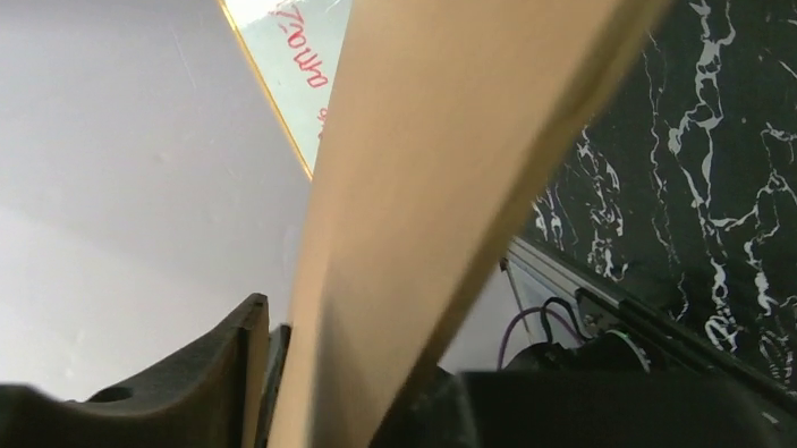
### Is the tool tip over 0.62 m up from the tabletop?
no

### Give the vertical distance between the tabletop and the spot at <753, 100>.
~0.000 m

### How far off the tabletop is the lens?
~0.252 m

